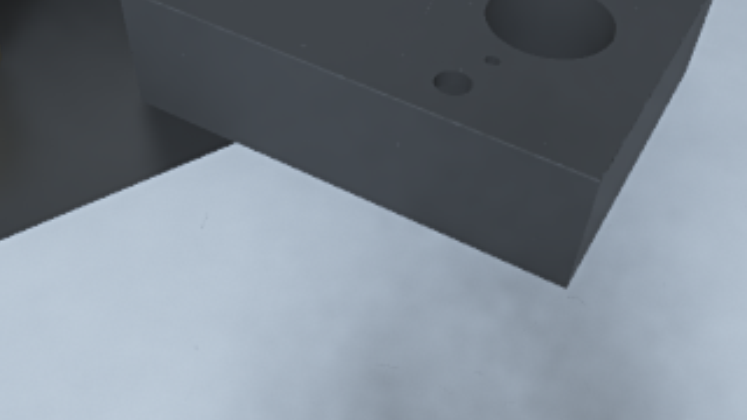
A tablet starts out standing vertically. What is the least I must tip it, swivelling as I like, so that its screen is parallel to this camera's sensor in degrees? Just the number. 46
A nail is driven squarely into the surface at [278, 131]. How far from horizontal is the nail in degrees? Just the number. 0
